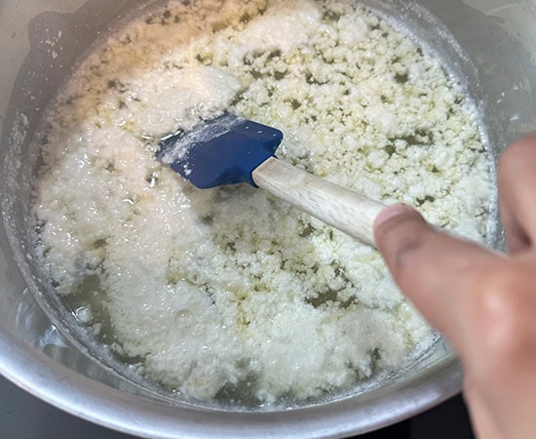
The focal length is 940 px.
1. distance from camera to the wooden spatula handle near 320,198?
19.9 inches
2. distance from camera to point 169,52?
26.9 inches
3. distance from camera to the spatula near 263,170?
22.2 inches
4. distance from camera to point 231,159?
23.0 inches
5. distance from camera to the blue silicone spatula head near 220,151?
23.4 inches
6. distance from camera to point 476,164?
25.6 inches
